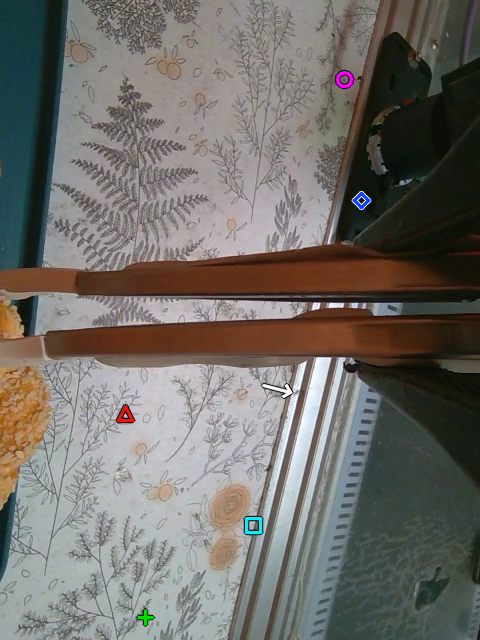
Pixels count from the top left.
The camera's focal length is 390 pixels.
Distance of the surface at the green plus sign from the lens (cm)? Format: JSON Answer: {"estimate_cm": 28.9}
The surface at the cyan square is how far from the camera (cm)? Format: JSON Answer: {"estimate_cm": 33.9}
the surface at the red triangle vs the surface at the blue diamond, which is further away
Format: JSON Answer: {"estimate": "surface at the blue diamond"}
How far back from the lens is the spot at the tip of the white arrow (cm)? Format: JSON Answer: {"estimate_cm": 34.4}
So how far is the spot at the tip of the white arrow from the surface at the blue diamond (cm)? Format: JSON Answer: {"estimate_cm": 18.9}
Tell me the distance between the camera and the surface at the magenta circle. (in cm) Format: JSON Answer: {"estimate_cm": 34.2}
